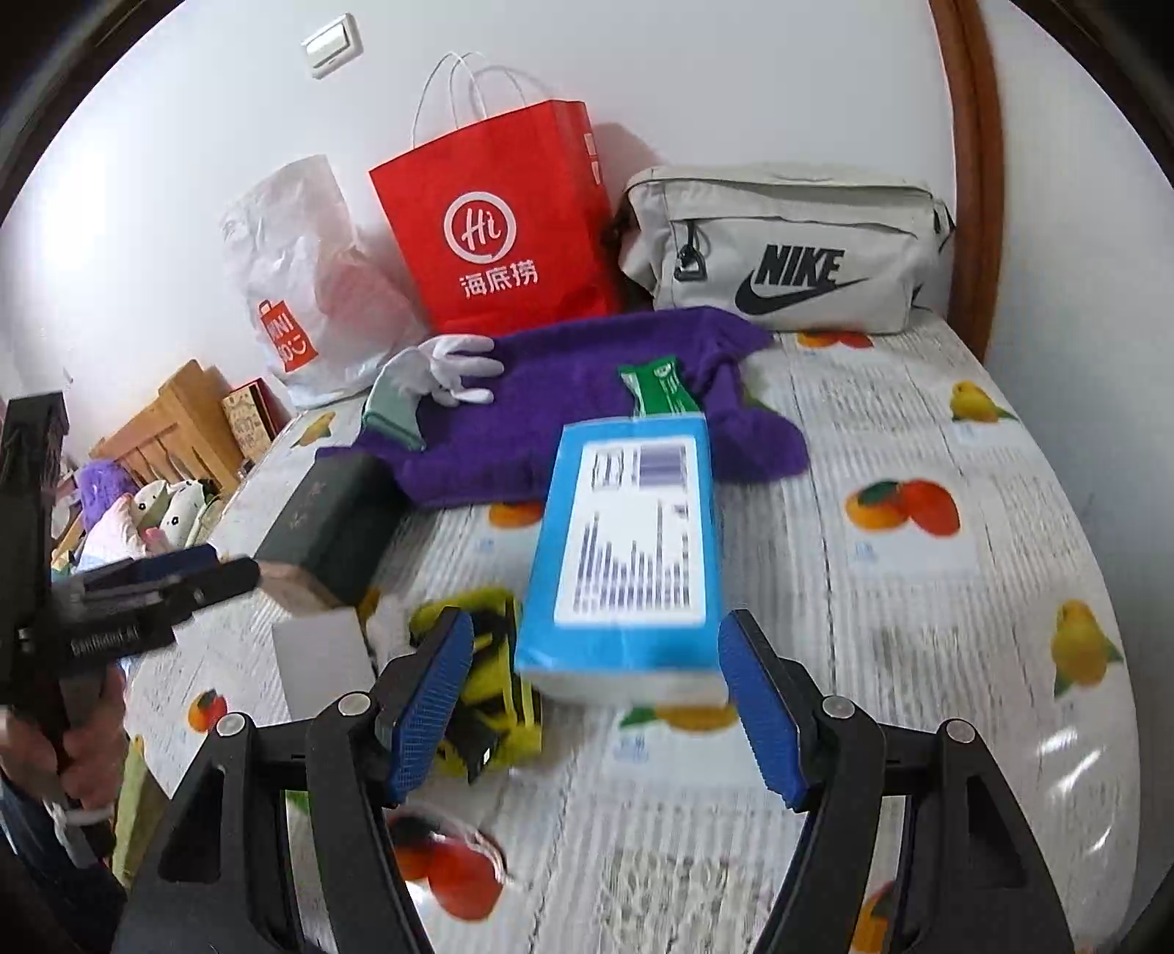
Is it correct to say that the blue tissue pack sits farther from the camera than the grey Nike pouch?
no
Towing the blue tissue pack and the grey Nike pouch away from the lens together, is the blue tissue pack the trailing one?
yes
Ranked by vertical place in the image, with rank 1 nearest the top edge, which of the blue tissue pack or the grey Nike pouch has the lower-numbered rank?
the grey Nike pouch
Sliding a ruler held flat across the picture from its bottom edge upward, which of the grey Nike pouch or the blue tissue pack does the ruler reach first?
the blue tissue pack
